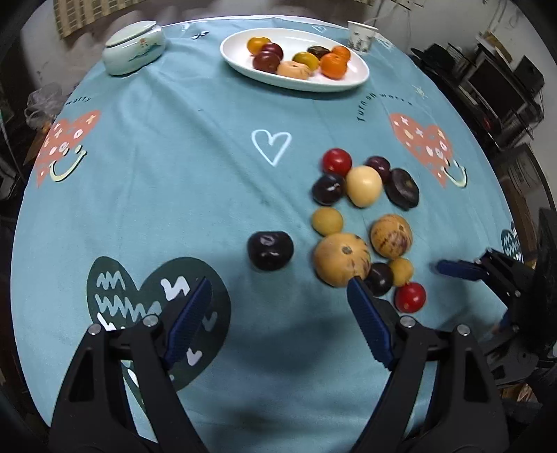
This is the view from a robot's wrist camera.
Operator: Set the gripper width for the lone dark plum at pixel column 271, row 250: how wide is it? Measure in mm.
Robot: About 34 mm
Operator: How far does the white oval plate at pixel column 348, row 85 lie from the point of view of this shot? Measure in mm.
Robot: About 240 mm
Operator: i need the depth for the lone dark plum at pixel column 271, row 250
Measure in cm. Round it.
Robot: About 15 cm
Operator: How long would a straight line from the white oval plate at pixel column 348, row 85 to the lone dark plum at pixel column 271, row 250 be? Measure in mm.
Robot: About 246 mm
